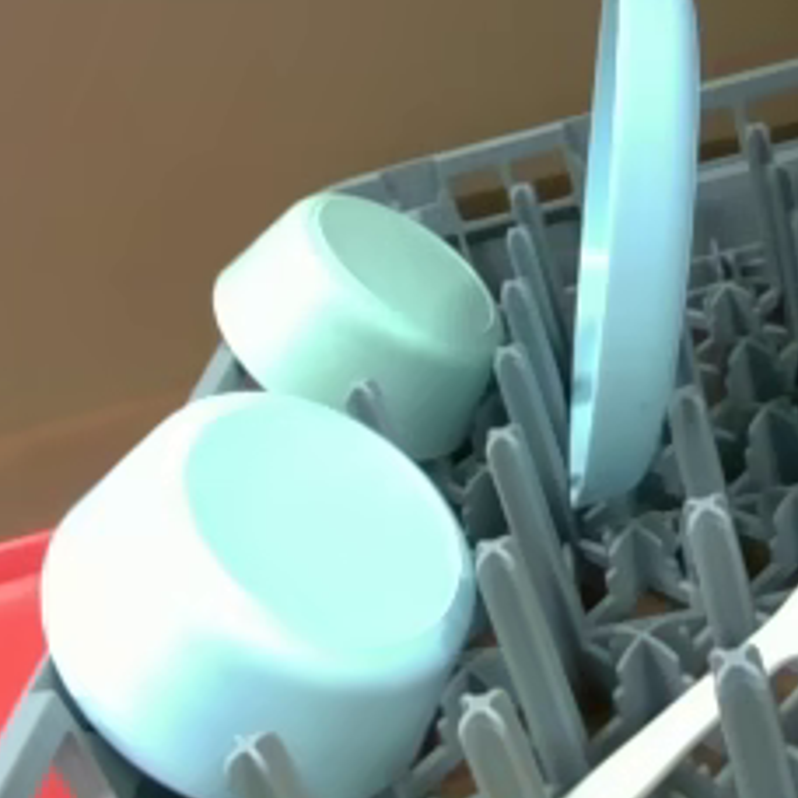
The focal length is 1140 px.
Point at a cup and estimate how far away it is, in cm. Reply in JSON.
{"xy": [260, 568], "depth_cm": 27.6}
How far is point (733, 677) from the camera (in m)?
0.225
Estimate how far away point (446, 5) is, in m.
0.566
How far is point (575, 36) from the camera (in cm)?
57.2
